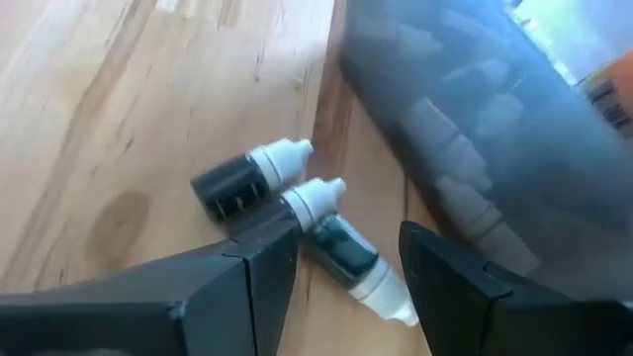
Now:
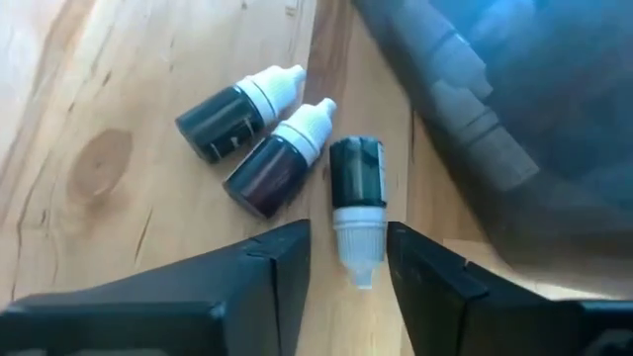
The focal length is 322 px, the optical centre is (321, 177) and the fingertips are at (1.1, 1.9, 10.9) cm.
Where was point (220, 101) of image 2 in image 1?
[231, 167]
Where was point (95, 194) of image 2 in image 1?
[112, 251]
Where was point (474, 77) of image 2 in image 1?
[476, 174]
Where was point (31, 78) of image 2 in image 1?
[59, 143]
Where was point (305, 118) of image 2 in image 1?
[310, 189]
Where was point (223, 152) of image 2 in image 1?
[227, 212]
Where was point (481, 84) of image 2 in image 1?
[482, 180]
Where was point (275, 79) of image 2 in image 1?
[283, 150]
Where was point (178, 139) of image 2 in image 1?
[192, 202]
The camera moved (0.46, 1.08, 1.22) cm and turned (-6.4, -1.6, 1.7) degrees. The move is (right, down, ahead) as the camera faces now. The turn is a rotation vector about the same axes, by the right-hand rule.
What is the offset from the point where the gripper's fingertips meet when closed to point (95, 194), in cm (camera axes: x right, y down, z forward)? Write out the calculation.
In image 1: (112, 251)
Lens distortion: small
Without the rotation = (112, 251) rotated by (6.4, 1.6, -1.7) degrees = (130, 219)
Parallax in x = 130 - 95 = 35 px
Pixels from centre = 130 - 321 = -191 px
Depth = (focal length * move right - pixels from centre * move ahead) / parallax = (322 * 0.46 - (-191) * 1.22) / 35 = (148.12 - (-233.02)) / 35 = 381.14 / 35 = 10.9 cm
Right of the camera ~ -7.8 cm
Down from the camera ~ 0.6 cm
Offset = (right, down, depth) - fingertips = (-7.8, 0.6, 10.9) - (1.1, 1.9, 10.9) = (-8.9, -1.3, 0.0) cm
Between the fingers? no
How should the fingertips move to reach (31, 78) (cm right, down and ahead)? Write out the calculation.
In image 1: (59, 143)
Lens distortion: small
Without the rotation = (59, 143) rotated by (6.4, 1.6, -1.7) degrees = (68, 115)
Parallax in x = 68 - 31 = 37 px
Pixels from centre = 68 - 321 = -253 px
Depth = (focal length * move right - pixels from centre * move ahead) / parallax = (322 * 0.46 - (-253) * 1.22) / 37 = (148.12 - (-308.66)) / 37 = 456.78 / 37 = 12.3 cm
Right of the camera ~ -11.3 cm
Down from the camera ~ -3.9 cm
Offset = (right, down, depth) - fingertips = (-11.3, -3.9, 12.3) - (1.1, 1.9, 10.9) = (-12.4, -5.8, 1.4) cm
Between the fingers? no
